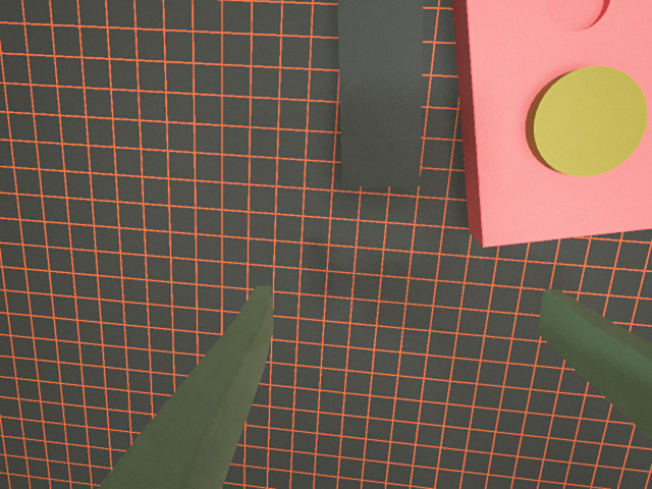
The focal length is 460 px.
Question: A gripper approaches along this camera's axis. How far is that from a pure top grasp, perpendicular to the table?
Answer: 16°.

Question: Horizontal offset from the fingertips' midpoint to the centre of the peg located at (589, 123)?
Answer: 9 cm.

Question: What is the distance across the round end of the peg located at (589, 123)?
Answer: 4 cm.

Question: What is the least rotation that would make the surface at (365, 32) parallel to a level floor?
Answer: 0°.

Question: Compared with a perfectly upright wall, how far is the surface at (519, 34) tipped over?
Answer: 90°.

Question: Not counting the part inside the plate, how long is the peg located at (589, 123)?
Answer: 1 cm.

